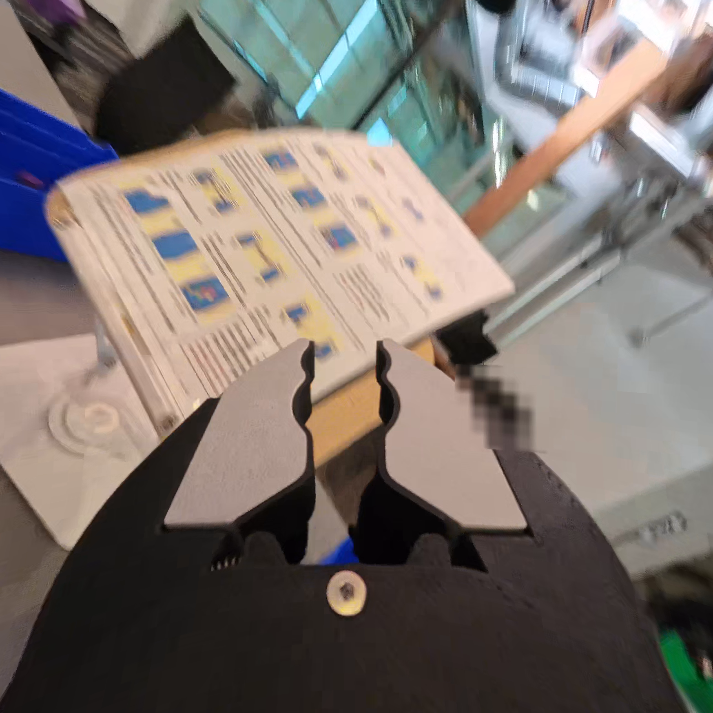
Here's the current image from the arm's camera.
Operator: Which is the more faraway one, the surface at <708, 82> or the surface at <275, 502>?
Robot: The surface at <708, 82>.
Operator: Relative to the camera, is the surface at <232, 333> farther off than the surface at <412, 24>?
Robot: No.
Operator: How far would I have to move to get from the surface at <207, 245> to the surface at <596, 235> in a straight line (m)?
Robot: 4.39 m.
